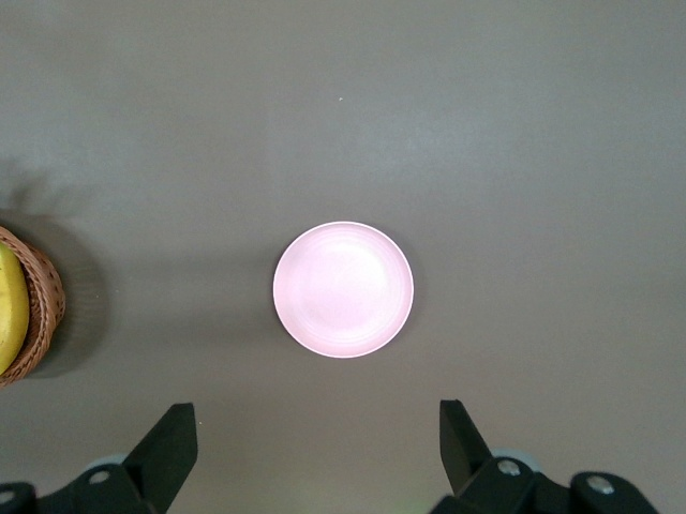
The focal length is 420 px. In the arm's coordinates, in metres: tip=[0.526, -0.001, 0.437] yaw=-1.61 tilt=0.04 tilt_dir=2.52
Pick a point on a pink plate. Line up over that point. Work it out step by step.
Pink plate: at (344, 288)
Going straight down, the gripper lands at: (341, 256)
Error right in the picture ≈ 0.004 m
Error up in the picture ≈ -0.047 m
Picture right, in the arm's axes = (cos(yaw), sin(yaw)) = (cos(-1.61), sin(-1.61)) = (-0.039, -0.999)
Picture up, in the arm's axes = (-sin(yaw), cos(yaw)) = (0.999, -0.039)
Move = error right × picture right + error up × picture up = 0.004 × (-0.039, -0.999) + (-0.047) × (0.999, -0.039) = (-0.047, -0.002) m
New position = tip + move = (0.526, -0.001) + (-0.047, -0.002) = (0.479, -0.003) m
Length of the move = √((-0.047)² + (-0.002)²) = 0.047 m
Already lined up (within 0.02 m)? 0.047 ≥ 0.02, so no
